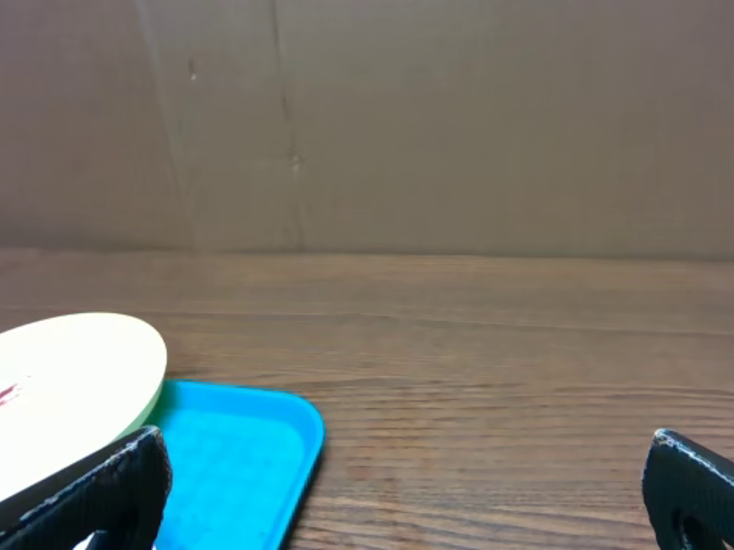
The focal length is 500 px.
How far must you still advance to be level with the white plate at x=43, y=391?
(a) 0.23 m (b) 0.38 m
a
How far do I need to slide sideways to line up with the white plate at x=43, y=391?
(a) right: 0.28 m (b) left: 0.28 m
b
